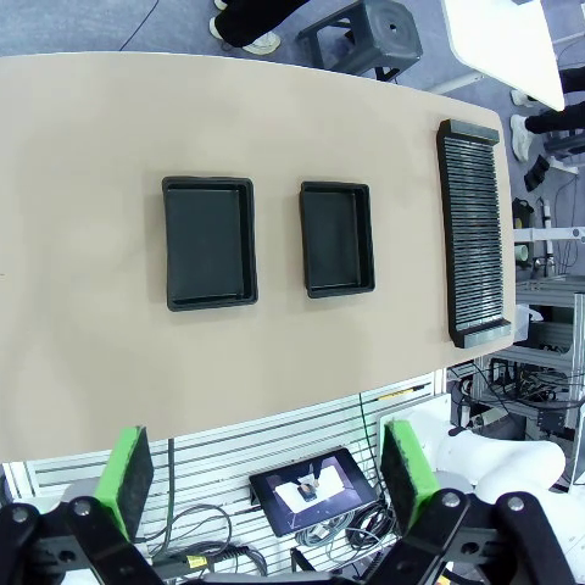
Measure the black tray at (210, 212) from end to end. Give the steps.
True size ≈ 18.9 cm
Edges: (207, 178), (212, 307)
Apparent size = sqrt((212 - 207)^2 + (307 - 178)^2) = 129 px
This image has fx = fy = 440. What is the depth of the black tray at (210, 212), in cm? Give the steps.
Depth = focal length * true size / apparent size = 440 * 18.9 / 129 = 64.5 cm
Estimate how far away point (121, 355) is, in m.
0.609
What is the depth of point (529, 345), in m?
2.118
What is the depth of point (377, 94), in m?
0.771
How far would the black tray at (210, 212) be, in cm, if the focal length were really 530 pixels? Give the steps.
Depth = focal length * true size / apparent size = 530 * 18.9 / 129 = 77.7 cm
